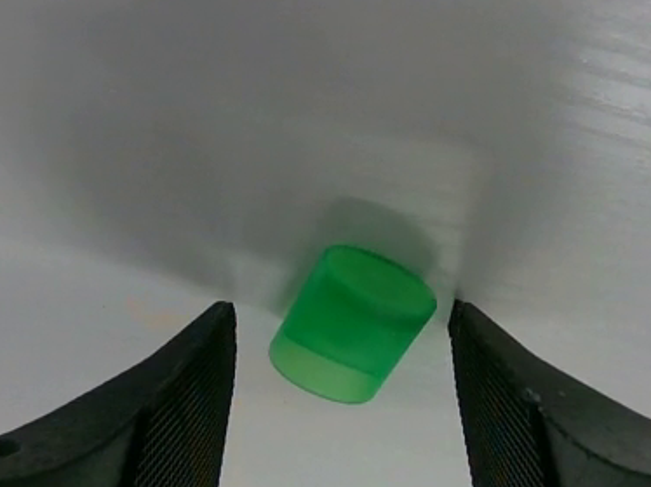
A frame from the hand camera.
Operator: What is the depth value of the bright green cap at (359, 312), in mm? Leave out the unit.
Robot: 137
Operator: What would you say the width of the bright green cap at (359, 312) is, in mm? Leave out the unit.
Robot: 25
